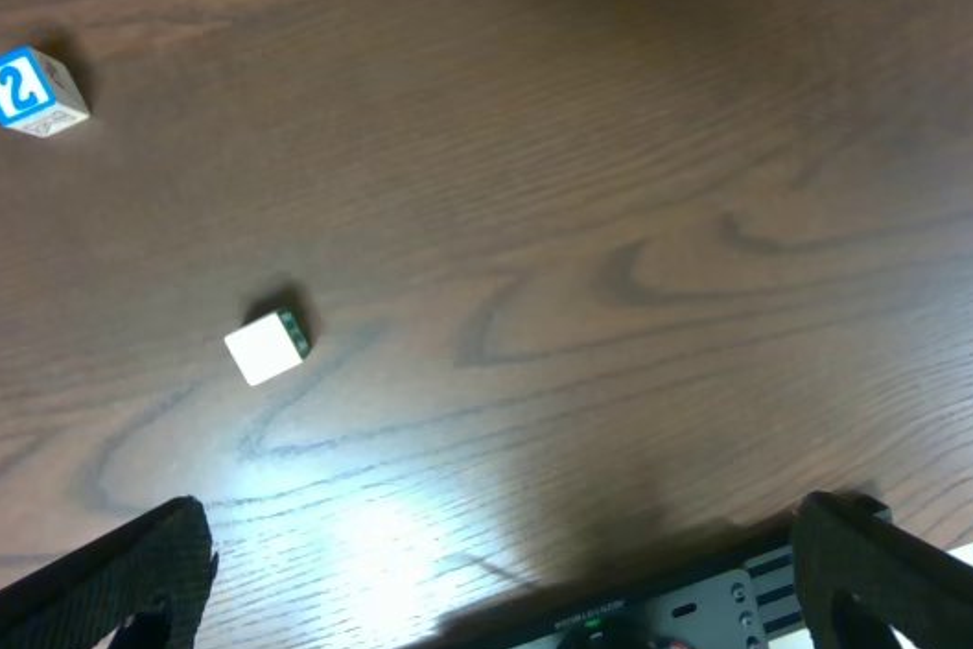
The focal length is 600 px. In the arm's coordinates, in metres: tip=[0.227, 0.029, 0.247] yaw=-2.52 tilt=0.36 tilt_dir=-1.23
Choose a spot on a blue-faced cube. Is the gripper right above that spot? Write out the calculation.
Blue-faced cube: at (24, 82)
Spot straight below the gripper: (448, 344)
Error right in the image ≈ -0.205 m
Error up in the image ≈ 0.133 m
Image right, in the arm's axes = (cos(yaw), sin(yaw)) = (cos(-2.52), sin(-2.52)) = (-0.813, -0.582)
Image up, in the arm's axes = (-sin(yaw), cos(yaw)) = (0.582, -0.813)
Move = error right × image right + error up × image up = -0.205 × (-0.813, -0.582) + 0.133 × (0.582, -0.813) = (0.244, 0.011) m
Target = tip + move = (0.227, 0.029) + (0.244, 0.011) = (0.471, 0.040) m
Length of the move = √(0.244² + 0.011²) = 0.244 m
Lined up (within 0.02 m)? 0.244 ≥ 0.02, so no
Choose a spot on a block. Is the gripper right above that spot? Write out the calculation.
Block: at (269, 345)
Spot straight below the gripper: (448, 344)
Error right in the image ≈ -0.095 m
Error up in the image ≈ 0.004 m
Image right, in the arm's axes = (cos(yaw), sin(yaw)) = (cos(-2.52), sin(-2.52)) = (-0.813, -0.582)
Image up, in the arm's axes = (-sin(yaw), cos(yaw)) = (0.582, -0.813)
Move = error right × image right + error up × image up = -0.095 × (-0.813, -0.582) + 0.004 × (0.582, -0.813) = (0.080, 0.052) m
Target = tip + move = (0.227, 0.029) + (0.080, 0.052) = (0.307, 0.081) m
Length of the move = √(0.080² + 0.052²) = 0.095 m
Lined up (within 0.02 m)? 0.095 ≥ 0.02, so no
